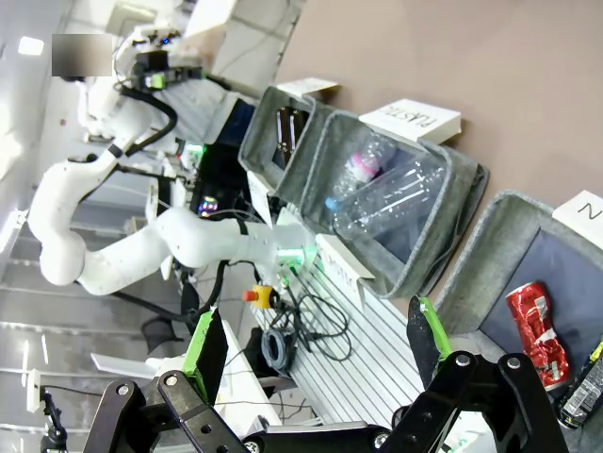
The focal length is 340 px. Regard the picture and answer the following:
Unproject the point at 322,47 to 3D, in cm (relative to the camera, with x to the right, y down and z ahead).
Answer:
(4.3, -47.6, 79.3)

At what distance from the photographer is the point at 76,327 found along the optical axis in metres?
3.318

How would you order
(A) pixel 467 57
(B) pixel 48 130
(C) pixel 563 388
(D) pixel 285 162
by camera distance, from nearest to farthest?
(C) pixel 563 388 < (A) pixel 467 57 < (D) pixel 285 162 < (B) pixel 48 130

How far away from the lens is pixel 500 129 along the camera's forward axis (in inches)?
16.46

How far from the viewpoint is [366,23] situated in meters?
0.670

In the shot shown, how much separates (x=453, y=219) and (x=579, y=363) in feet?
0.838

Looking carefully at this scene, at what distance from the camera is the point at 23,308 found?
3051mm

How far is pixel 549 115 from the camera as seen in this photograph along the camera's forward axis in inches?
14.01

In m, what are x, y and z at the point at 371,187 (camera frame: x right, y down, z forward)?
(0.114, -0.079, 0.582)

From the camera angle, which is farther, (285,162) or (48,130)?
(48,130)

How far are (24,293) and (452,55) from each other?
15.643 ft

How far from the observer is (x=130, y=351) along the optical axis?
11.430ft

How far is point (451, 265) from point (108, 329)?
417.4 centimetres

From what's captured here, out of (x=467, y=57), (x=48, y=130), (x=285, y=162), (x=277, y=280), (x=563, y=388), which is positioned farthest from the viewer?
(x=48, y=130)

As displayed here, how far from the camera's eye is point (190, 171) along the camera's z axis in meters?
2.022

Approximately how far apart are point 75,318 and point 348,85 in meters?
4.172

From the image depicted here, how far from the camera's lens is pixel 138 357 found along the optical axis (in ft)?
11.407

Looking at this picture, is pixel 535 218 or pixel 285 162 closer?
pixel 535 218

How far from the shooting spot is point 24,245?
12.246 feet

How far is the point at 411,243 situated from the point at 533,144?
24.2 centimetres

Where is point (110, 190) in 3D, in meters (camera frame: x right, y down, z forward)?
(-3.240, -0.711, 5.019)

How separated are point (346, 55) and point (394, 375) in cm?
68.7

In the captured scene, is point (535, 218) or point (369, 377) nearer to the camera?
point (535, 218)
